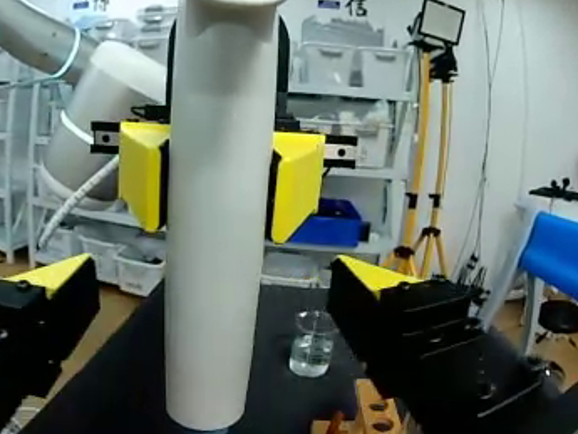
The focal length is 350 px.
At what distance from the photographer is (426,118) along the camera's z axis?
1.699 metres

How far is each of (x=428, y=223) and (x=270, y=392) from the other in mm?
2262

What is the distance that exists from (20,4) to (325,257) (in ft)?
7.244

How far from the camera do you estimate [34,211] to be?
1.974 meters

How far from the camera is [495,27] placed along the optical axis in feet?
7.246

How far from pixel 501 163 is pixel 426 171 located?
72.5 cm

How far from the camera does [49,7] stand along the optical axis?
2.074m

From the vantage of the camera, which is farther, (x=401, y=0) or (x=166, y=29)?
(x=401, y=0)

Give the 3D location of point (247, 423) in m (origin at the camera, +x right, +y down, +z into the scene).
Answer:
(-0.035, 0.254, 0.376)

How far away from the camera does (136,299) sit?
205.1 cm

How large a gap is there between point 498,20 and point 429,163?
4.443ft

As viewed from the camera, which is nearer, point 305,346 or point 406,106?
point 305,346

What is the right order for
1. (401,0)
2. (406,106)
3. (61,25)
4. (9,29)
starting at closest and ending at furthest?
1. (9,29)
2. (61,25)
3. (406,106)
4. (401,0)

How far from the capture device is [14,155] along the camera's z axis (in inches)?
83.44

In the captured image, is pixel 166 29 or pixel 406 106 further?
pixel 406 106

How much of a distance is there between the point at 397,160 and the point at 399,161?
0.016 metres

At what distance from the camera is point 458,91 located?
90.86 inches

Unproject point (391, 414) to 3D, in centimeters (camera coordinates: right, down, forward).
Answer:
(10.7, 19.6, 29.7)

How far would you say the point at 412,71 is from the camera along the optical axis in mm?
1777

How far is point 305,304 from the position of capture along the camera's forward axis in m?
0.721

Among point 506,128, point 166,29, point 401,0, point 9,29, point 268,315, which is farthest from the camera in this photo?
point 506,128

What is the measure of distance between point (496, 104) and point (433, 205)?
3.635 feet

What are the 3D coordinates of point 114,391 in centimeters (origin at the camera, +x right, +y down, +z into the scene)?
(-20.0, 23.5, 37.3)
